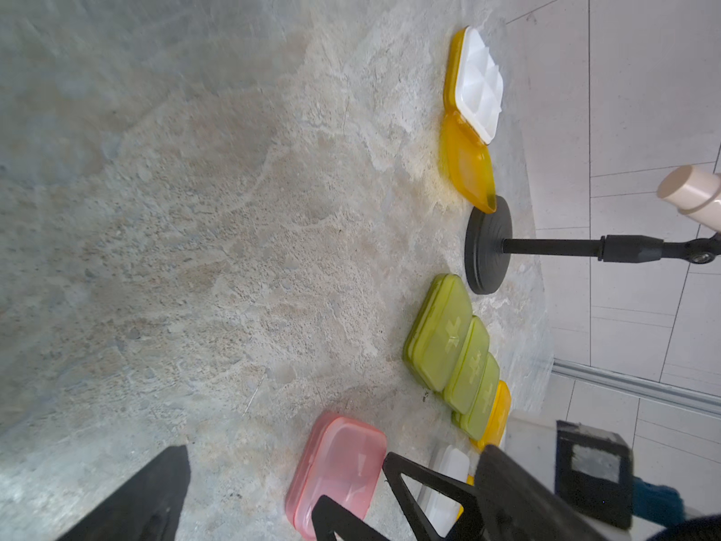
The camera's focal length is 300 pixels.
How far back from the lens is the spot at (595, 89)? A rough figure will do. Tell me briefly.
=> 0.42 m or so.
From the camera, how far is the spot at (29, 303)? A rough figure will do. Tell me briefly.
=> 0.09 m from the camera.
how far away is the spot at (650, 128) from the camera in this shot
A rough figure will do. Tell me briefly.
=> Depth: 0.43 m.
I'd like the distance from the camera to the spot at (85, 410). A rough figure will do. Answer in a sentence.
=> That's 0.10 m.
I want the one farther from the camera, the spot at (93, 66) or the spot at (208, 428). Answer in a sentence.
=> The farther one is the spot at (208, 428).
